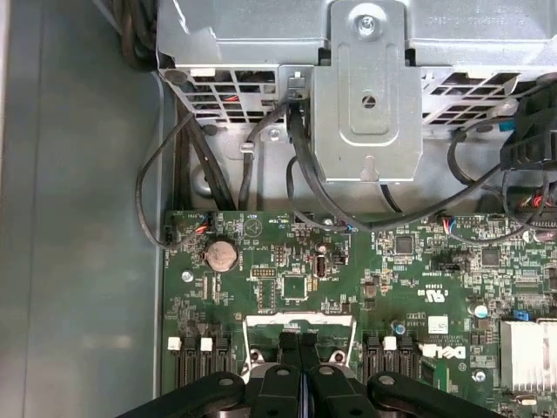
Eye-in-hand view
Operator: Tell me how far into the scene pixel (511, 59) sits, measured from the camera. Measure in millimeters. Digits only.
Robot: 158
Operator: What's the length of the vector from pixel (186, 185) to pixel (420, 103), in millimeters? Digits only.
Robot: 165
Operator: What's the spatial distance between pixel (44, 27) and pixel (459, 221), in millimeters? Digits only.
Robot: 243
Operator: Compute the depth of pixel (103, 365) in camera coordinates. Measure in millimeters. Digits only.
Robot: 160
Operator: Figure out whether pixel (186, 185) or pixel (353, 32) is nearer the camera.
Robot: pixel (353, 32)
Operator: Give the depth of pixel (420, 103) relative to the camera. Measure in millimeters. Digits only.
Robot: 155
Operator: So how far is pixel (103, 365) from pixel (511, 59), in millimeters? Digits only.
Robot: 237
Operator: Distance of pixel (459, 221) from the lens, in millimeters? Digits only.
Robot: 233
